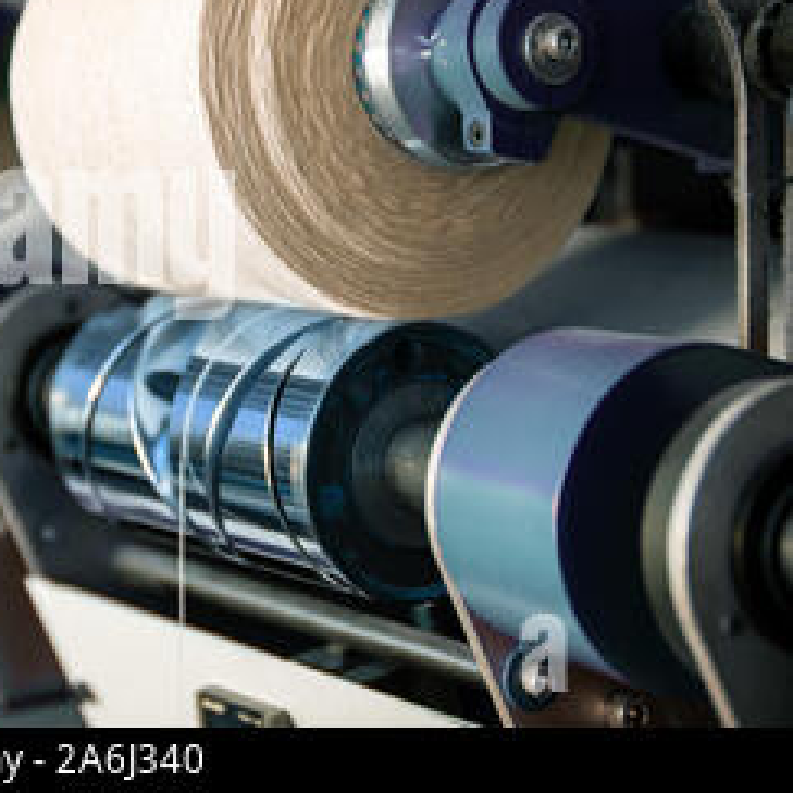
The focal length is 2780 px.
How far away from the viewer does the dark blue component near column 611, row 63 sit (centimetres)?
105
